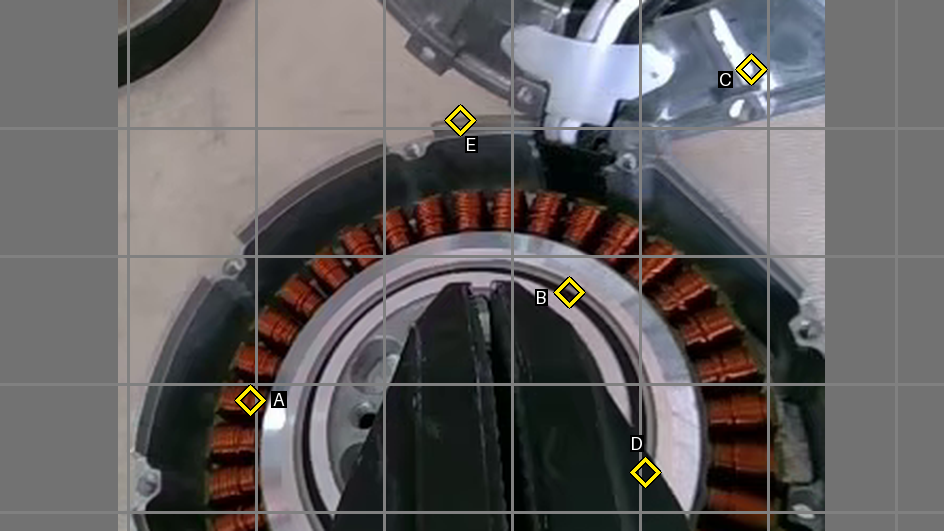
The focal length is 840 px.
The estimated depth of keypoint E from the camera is 6.4 inches.
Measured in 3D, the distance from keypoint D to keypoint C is 2.2 inches.
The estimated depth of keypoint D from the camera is 2.8 inches.
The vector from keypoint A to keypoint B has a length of 1.9 inches.
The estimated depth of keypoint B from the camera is 4.3 inches.
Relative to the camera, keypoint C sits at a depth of 4.1 inches.
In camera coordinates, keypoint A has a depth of 4.7 inches.
